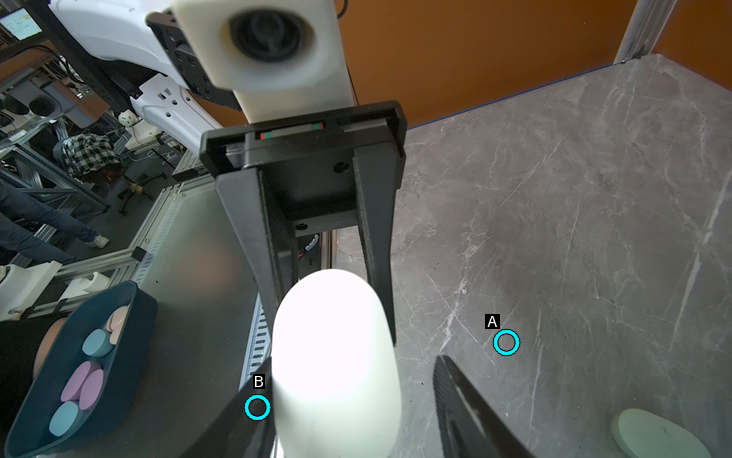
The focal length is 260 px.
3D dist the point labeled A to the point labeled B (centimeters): 34
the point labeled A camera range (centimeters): 32
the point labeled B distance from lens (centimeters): 7
